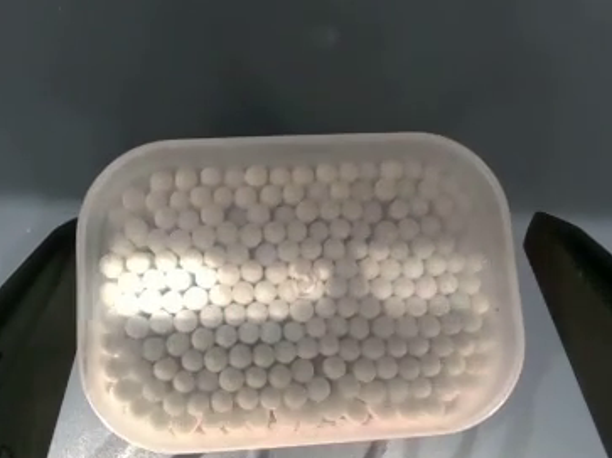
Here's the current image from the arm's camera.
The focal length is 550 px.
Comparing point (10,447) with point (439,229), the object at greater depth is point (439,229).
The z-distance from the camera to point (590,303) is 10cm.
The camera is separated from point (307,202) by 11cm.
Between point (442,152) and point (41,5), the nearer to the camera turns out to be point (442,152).
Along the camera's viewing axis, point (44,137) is 19cm out.
